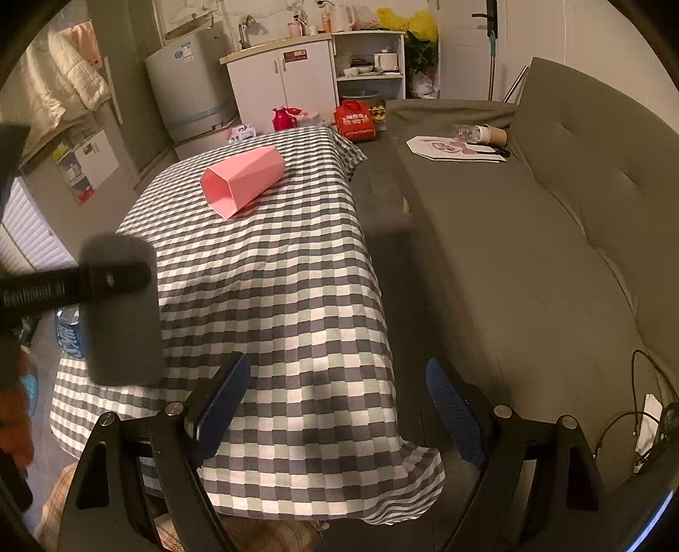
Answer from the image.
Q: Give the pixel coordinates of the grey sofa. Format: JSON
A: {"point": [530, 254]}
Q: Depth-wise, the spot at pixel (308, 133) or the spot at pixel (138, 276): which comes first? Format: JSON
A: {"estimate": "spot at pixel (138, 276)"}
